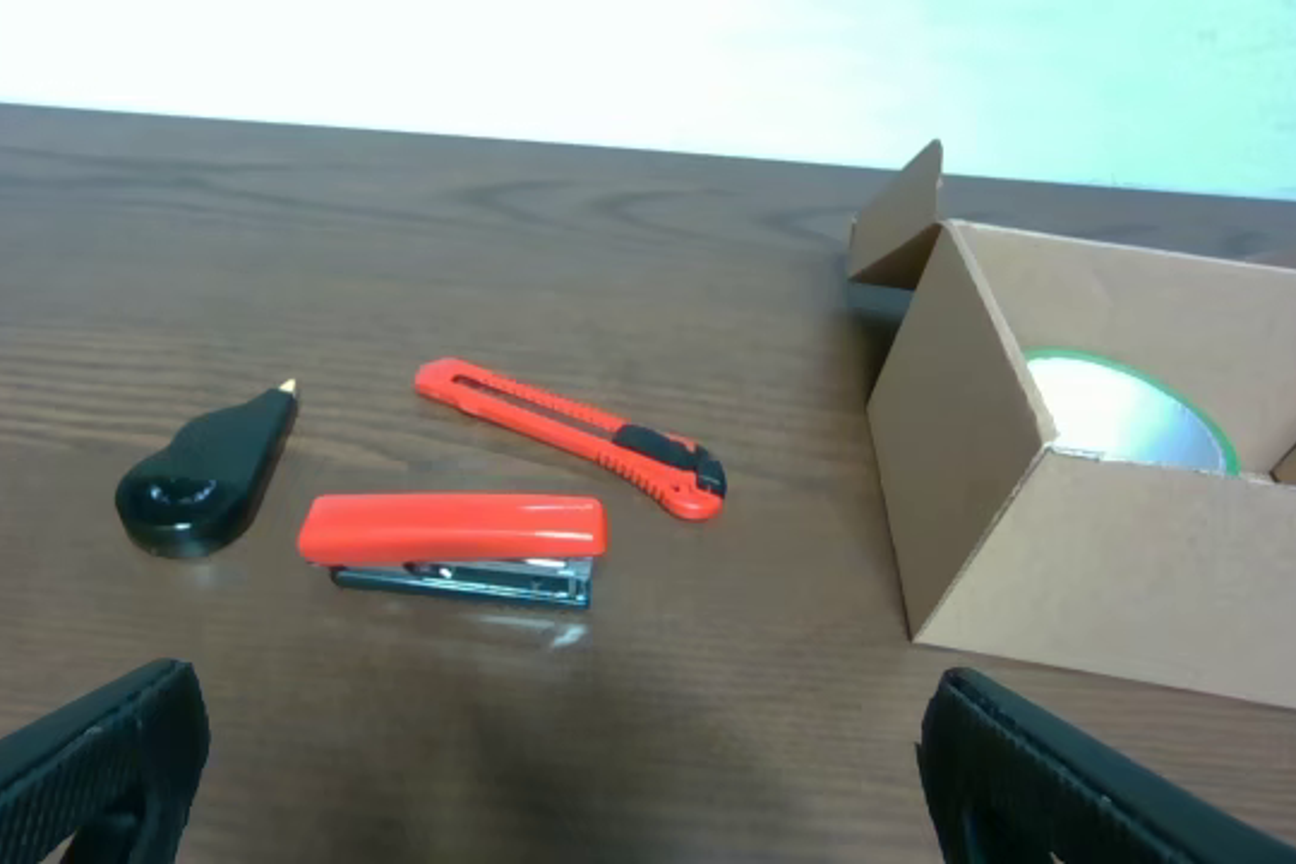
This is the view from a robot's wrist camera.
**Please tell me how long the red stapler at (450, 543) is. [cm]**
10.0 centimetres

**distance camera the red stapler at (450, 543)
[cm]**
25.6 centimetres

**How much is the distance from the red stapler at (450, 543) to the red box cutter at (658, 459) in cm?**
10.3 centimetres

